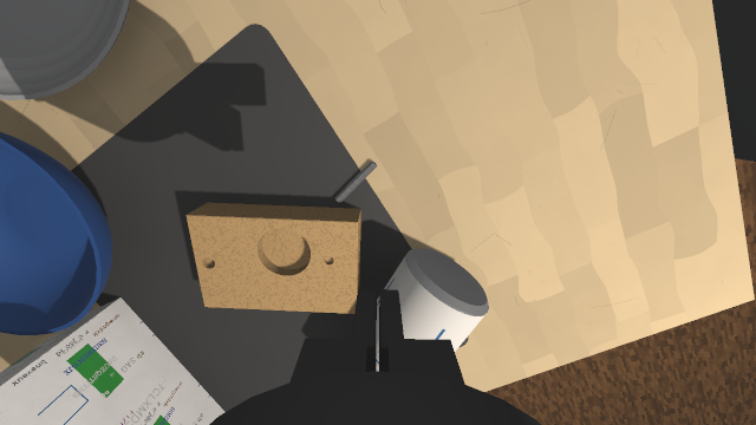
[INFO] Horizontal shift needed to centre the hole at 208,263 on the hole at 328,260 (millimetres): 88 mm
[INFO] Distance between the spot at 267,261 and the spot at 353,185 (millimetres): 86 mm
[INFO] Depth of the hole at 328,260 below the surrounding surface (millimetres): 3 mm
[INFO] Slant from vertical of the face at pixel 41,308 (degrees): 32°
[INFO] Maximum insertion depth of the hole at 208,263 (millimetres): 5 mm
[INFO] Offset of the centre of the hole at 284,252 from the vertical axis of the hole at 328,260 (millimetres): 32 mm
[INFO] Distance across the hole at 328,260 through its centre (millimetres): 7 mm
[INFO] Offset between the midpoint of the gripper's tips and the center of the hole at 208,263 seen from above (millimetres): 132 mm
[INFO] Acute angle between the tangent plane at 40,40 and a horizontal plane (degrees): 0°
